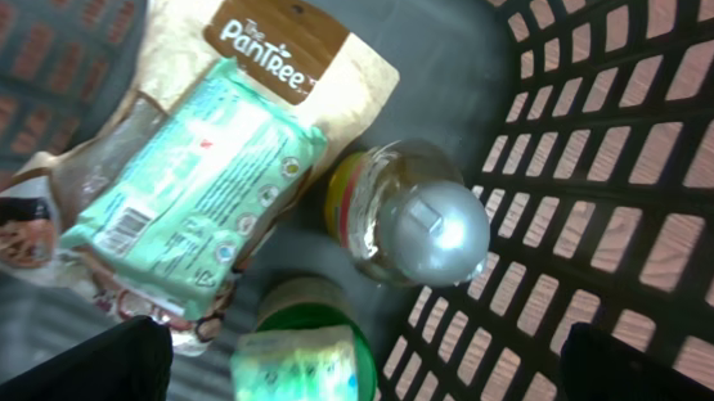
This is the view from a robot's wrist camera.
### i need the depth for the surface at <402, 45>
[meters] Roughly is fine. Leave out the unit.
0.28

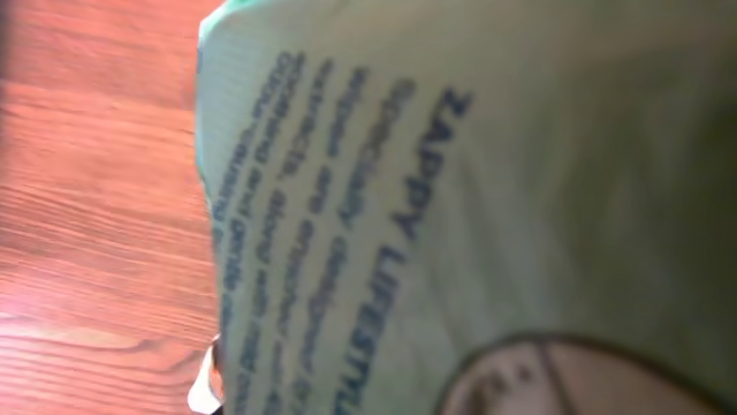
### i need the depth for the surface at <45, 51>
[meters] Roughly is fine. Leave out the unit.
0.25

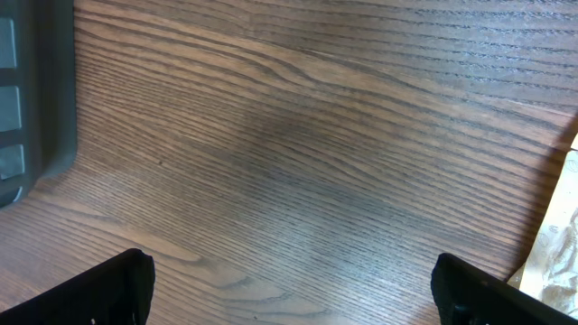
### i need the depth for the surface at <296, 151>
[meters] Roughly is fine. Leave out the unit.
0.18

